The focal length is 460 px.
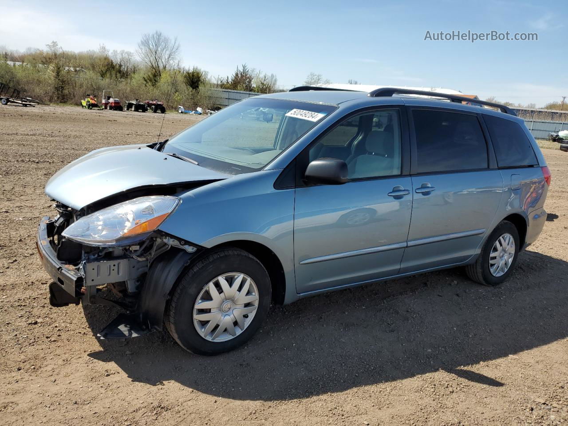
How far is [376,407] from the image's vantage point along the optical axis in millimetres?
2973

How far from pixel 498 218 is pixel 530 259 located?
1857mm

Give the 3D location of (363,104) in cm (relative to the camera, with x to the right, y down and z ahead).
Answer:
(68, -92, 395)

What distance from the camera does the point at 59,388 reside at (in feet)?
9.42

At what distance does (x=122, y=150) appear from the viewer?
167 inches

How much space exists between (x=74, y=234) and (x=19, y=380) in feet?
3.21

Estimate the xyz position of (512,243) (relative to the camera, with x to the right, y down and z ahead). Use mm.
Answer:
(2560, 340, 5199)

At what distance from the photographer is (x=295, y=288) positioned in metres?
3.64

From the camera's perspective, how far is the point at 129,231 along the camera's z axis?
2881mm

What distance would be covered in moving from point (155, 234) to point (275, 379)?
127cm

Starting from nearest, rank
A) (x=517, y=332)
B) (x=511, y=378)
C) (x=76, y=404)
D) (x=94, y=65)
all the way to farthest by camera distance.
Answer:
1. (x=76, y=404)
2. (x=511, y=378)
3. (x=517, y=332)
4. (x=94, y=65)

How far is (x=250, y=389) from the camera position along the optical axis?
9.99 ft

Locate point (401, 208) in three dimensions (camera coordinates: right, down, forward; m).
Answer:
(1.00, -0.04, 3.97)

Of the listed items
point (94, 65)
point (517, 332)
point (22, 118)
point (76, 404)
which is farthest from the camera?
point (94, 65)

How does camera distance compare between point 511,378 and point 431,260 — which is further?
point 431,260

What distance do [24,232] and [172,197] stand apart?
3.29m

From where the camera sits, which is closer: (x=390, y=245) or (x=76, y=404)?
(x=76, y=404)

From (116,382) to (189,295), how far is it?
715 millimetres

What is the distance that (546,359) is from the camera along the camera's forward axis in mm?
3799

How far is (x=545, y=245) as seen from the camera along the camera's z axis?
6953 millimetres

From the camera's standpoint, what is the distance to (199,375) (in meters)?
3.13

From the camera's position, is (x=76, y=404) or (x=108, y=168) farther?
(x=108, y=168)

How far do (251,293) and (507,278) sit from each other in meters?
3.49
